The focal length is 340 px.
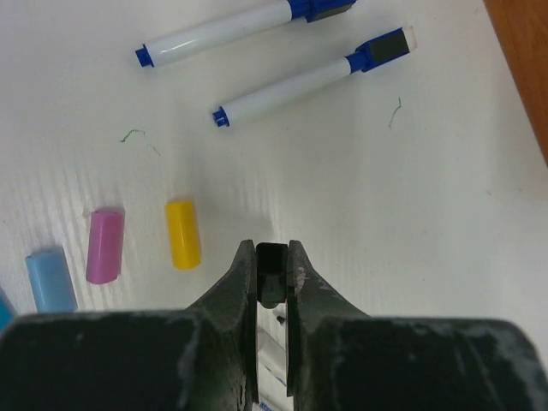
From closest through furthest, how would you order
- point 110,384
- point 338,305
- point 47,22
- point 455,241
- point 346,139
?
1. point 110,384
2. point 338,305
3. point 47,22
4. point 346,139
5. point 455,241

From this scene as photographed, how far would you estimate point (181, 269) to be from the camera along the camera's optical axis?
0.500 ft

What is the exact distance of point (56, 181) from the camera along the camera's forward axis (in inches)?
5.54

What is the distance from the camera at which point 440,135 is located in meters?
0.192

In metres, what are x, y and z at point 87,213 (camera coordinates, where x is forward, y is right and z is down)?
(0.146, -0.084, 0.004)

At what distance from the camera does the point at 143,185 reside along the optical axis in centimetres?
15.1

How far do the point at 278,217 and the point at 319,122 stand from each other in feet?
0.175

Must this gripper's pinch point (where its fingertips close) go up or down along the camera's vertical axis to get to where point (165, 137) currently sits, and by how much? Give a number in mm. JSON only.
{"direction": "up", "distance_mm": 50}

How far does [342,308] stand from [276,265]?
5.7 cm

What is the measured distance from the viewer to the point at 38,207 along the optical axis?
14.0 cm

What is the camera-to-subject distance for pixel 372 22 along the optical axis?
6.79 inches

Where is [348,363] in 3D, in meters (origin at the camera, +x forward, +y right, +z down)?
(0.035, 0.007, 0.017)

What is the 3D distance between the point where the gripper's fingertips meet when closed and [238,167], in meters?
0.043

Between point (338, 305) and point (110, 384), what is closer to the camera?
point (110, 384)

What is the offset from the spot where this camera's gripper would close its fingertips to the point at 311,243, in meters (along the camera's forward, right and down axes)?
(0.028, 0.019, 0.001)

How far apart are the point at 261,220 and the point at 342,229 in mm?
45

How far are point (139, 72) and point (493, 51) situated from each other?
0.650ft

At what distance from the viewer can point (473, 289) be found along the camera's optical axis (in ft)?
0.696

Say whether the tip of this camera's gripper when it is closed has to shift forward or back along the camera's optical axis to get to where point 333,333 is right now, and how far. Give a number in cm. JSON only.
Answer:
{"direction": "back", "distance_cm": 11.0}

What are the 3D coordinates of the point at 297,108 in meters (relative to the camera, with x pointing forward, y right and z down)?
(0.167, 0.009, -0.048)

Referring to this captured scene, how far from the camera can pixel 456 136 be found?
19.5 centimetres

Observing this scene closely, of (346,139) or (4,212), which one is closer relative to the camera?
(4,212)

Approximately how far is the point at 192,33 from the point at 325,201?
0.331ft

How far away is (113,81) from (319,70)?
0.307 ft

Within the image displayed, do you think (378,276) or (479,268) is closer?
(378,276)

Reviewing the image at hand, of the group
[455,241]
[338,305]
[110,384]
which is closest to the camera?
[110,384]

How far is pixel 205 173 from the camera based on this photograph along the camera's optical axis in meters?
0.158
